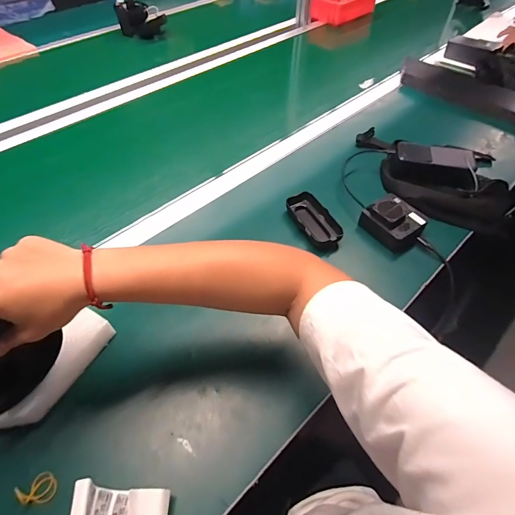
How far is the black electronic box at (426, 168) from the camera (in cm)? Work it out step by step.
Opposite edges: (386, 160), (475, 171)
Physical size ~ 16.2 cm
Size in pixels = sqrt((475 - 386)**2 + (171 - 160)**2) = 90 px
Focal length ~ 340 px
Depth = focal length * physical size / size in pixels = 340 * 16.2 / 90 = 61.2 cm
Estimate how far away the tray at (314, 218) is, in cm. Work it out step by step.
Opposite edges: (291, 196), (336, 249)
Physical size ~ 11.6 cm
Size in pixels = sqrt((336 - 291)**2 + (249 - 196)**2) = 70 px
Depth = focal length * physical size / size in pixels = 340 * 11.6 / 70 = 56.3 cm
